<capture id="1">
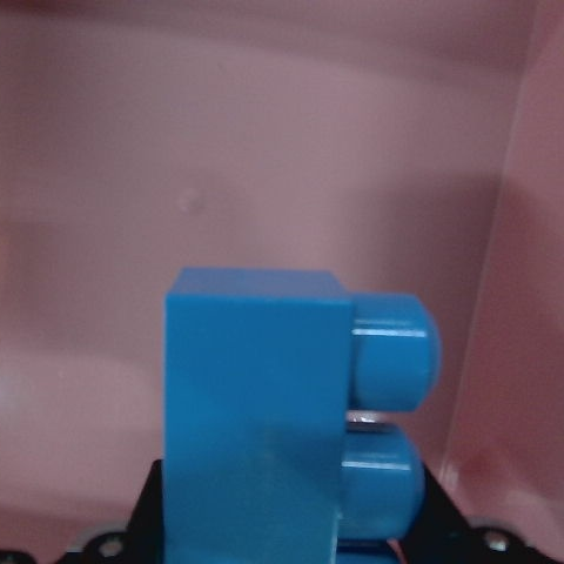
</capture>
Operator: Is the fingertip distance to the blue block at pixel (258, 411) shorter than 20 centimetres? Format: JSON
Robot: {"result": true}
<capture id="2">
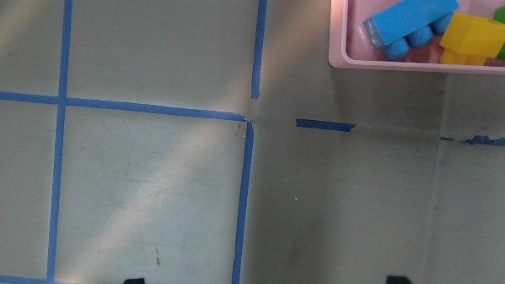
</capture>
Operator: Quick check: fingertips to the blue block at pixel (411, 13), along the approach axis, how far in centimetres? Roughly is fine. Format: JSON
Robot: {"result_cm": 31}
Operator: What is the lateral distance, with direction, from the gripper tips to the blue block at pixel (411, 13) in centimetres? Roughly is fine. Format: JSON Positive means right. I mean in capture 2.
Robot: {"right_cm": 19}
